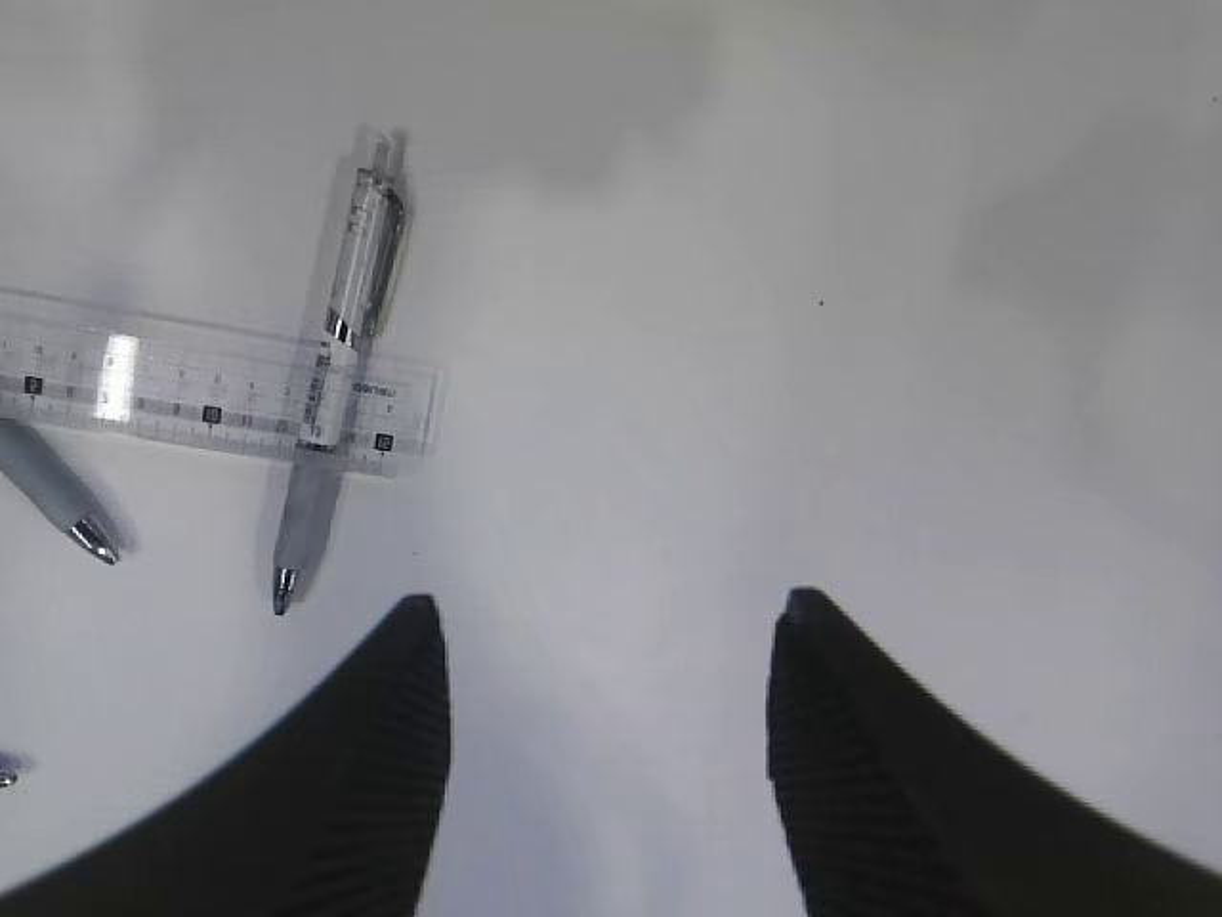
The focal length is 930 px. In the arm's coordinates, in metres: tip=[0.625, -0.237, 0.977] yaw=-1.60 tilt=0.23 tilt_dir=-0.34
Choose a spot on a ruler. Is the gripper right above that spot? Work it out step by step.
Ruler: pixel (83, 363)
Where the gripper would land: (555, 382)
Offset right in the picture: about -0.139 m
Offset up in the picture: about 0.009 m
Picture right, in the arm's axes = (cos(yaw), sin(yaw)) = (cos(-1.60), sin(-1.60)) = (-0.029, -1.000)
Picture up, in the arm's axes = (-sin(yaw), cos(yaw)) = (1.000, -0.029)
Move = offset right * picture right + offset up * picture up = -0.139 * (-0.029, -1.000) + 0.009 * (1.000, -0.029) = (0.013, 0.139) m
Target = tip + move = (0.625, -0.237) + (0.013, 0.139) = (0.638, -0.098) m
Length of the move = sqrt(0.013^2 + 0.139^2) = 0.140 m
Lined up (within 0.02 m)? 0.140 >= 0.02, so no
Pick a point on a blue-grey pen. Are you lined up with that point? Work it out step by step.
Blue-grey pen: pixel (371, 249)
Where the gripper would land: (555, 382)
Offset right in the picture: about -0.054 m
Offset up in the picture: about 0.042 m
Picture right, in the arm's axes = (cos(yaw), sin(yaw)) = (cos(-1.60), sin(-1.60)) = (-0.029, -1.000)
Picture up, in the arm's axes = (-sin(yaw), cos(yaw)) = (1.000, -0.029)
Move = offset right * picture right + offset up * picture up = -0.054 * (-0.029, -1.000) + 0.042 * (1.000, -0.029) = (0.044, 0.053) m
Target = tip + move = (0.625, -0.237) + (0.044, 0.053) = (0.669, -0.184) m
Length of the move = sqrt(0.044^2 + 0.053^2) = 0.069 m
Lined up (within 0.02 m)? 0.069 >= 0.02, so no
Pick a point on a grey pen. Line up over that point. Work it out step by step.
Grey pen: pixel (31, 463)
Where the gripper would land: (555, 382)
Offset right in the picture: about -0.154 m
Offset up in the picture: about -0.020 m
Picture right, in the arm's axes = (cos(yaw), sin(yaw)) = (cos(-1.60), sin(-1.60)) = (-0.029, -1.000)
Picture up, in the arm's axes = (-sin(yaw), cos(yaw)) = (1.000, -0.029)
Move = offset right * picture right + offset up * picture up = -0.154 * (-0.029, -1.000) + (-0.020) * (1.000, -0.029) = (-0.016, 0.155) m
Target = tip + move = (0.625, -0.237) + (-0.016, 0.155) = (0.609, -0.082) m
Length of the move = sqrt((-0.016)^2 + 0.155^2) = 0.156 m
Lined up already (within 0.02 m)? 0.156 >= 0.02, so no
